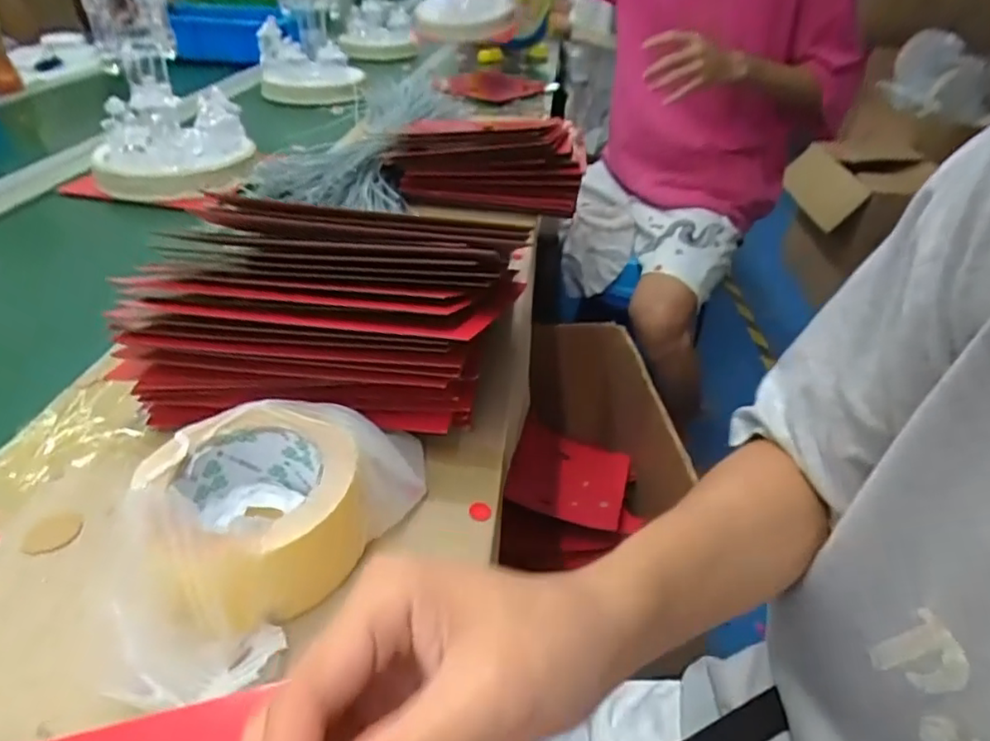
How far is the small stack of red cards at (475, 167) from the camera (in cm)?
75.6
